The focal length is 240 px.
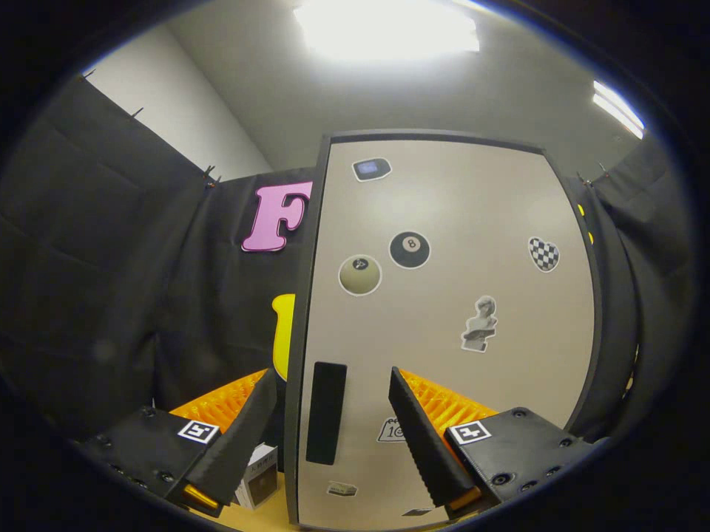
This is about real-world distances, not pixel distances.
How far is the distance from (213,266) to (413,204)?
2.832ft

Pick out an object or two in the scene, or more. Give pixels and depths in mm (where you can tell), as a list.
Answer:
- blown-out ceiling light panel (387,28)
- cloth wall (82,258)
- cabinet door (452,295): 227 mm

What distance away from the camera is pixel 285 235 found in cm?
79.9

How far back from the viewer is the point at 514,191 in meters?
0.254

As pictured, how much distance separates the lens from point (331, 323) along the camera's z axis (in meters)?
0.236

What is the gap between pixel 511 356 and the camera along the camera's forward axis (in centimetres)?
19.4

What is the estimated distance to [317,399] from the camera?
0.203 m

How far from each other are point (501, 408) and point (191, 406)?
26.9 cm

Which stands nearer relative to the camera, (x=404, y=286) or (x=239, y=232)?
(x=404, y=286)

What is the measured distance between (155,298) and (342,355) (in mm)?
904

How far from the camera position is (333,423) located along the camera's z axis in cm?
19.2

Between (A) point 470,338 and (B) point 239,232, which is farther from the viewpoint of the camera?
(B) point 239,232

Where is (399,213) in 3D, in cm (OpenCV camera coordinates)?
(5.1, -6.8, 26.8)

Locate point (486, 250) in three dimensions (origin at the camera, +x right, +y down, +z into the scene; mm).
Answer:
(143, -21, 236)

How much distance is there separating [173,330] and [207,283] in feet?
0.919

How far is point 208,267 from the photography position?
33.59 inches

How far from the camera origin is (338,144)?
1.095ft

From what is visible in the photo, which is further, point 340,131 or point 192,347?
point 192,347
